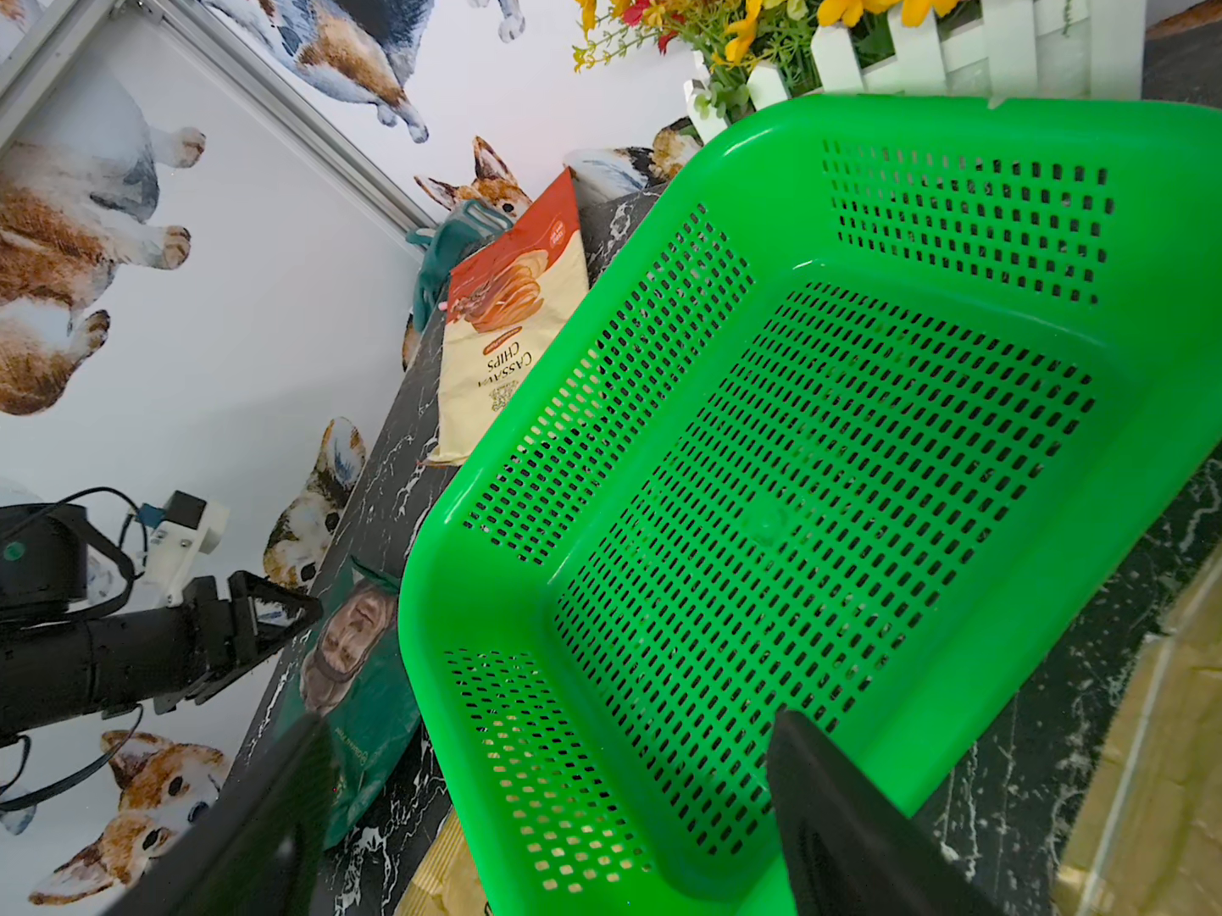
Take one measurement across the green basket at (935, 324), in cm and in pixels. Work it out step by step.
Real span ≈ 27.3 cm
Opposite edges: (597, 284), (1047, 651)
Span in pixels = sqrt((1047 - 597)^2 + (651 - 284)^2) = 581 px
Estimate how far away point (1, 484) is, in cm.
50.5
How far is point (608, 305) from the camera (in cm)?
36.3
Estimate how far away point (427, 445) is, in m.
0.61
